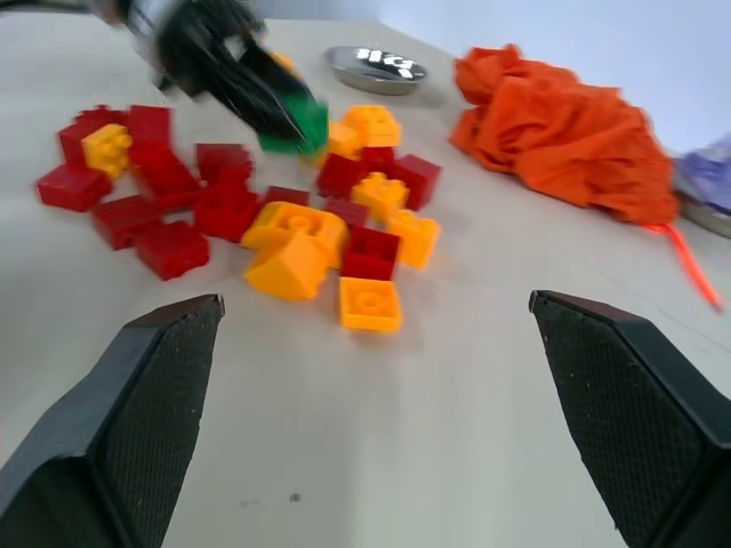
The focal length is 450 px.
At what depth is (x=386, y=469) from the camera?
0.189 meters

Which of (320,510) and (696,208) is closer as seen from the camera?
(320,510)

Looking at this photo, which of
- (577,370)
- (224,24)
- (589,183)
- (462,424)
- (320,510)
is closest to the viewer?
(577,370)

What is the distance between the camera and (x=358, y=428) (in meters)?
0.202

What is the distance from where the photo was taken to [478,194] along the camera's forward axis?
405mm

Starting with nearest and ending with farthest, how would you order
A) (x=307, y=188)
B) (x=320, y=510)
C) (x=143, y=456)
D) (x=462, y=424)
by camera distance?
(x=143, y=456) < (x=320, y=510) < (x=462, y=424) < (x=307, y=188)

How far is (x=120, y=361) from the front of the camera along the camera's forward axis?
67 millimetres

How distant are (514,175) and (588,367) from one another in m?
0.402

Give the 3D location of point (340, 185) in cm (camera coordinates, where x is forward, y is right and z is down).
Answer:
(33.3, -1.4, -6.4)

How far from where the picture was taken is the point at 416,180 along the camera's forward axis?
1.120ft

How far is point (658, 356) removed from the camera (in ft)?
0.224

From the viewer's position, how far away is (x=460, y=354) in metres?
0.248

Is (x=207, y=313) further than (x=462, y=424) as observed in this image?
No

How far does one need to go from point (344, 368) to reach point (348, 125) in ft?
0.795

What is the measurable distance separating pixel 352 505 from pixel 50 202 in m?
0.250

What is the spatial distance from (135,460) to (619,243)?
0.412 m

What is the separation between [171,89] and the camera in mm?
288

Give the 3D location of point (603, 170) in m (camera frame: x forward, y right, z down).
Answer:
(0.409, 0.222, -0.094)

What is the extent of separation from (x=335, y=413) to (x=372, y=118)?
0.898 ft

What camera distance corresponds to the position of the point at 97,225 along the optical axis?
26.0 cm

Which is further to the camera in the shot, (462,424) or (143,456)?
(462,424)

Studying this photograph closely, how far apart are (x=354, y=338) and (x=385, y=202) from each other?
4.62 inches

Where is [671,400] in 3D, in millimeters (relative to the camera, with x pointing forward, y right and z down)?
(61, 43, 17)
